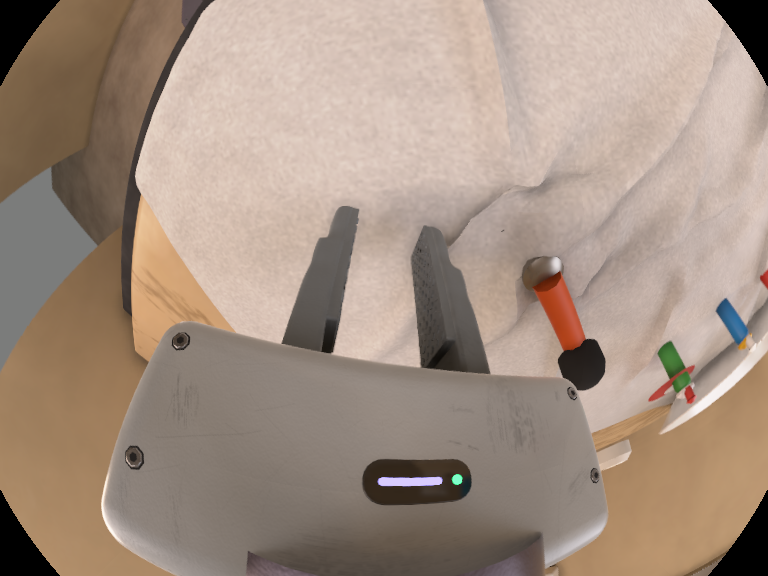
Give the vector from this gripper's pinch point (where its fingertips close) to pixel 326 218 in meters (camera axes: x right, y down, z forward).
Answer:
(-0.036, -0.005, 0.009)

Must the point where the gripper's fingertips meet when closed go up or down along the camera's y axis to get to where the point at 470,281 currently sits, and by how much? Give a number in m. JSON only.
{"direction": "down", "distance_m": 0.032}

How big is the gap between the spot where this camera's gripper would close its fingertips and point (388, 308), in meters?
0.07

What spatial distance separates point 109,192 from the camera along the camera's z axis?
95.9 centimetres

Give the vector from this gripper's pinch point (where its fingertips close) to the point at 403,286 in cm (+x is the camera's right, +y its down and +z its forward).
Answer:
(1.2, 3.5, 3.4)

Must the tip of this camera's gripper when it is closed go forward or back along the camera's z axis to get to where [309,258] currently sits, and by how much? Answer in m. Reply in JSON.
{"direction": "forward", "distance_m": 0.029}

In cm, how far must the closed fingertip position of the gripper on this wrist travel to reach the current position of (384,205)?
1.0

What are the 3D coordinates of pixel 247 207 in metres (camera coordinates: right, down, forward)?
(-0.088, -0.052, 0.147)

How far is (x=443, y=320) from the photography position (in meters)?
0.08

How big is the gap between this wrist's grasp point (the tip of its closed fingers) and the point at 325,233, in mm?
41

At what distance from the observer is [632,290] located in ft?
0.53

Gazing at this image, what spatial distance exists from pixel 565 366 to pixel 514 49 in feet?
0.64

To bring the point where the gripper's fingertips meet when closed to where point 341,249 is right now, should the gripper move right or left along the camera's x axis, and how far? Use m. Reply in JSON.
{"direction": "left", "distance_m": 0.017}

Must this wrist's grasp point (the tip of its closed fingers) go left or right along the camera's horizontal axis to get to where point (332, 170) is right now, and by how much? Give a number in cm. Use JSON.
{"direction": "left", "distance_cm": 3.0}

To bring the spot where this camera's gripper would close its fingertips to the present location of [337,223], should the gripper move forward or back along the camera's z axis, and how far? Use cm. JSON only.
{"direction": "back", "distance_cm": 3.5}

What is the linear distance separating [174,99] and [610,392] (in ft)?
2.01

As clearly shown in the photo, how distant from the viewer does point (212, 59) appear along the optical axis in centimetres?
8.2

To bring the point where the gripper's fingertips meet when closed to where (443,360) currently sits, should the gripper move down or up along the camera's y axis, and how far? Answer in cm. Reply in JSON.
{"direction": "down", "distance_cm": 6.0}

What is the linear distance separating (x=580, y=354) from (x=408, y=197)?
0.15 metres

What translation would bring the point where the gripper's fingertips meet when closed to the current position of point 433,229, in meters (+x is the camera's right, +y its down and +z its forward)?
(0.023, 0.008, -0.017)
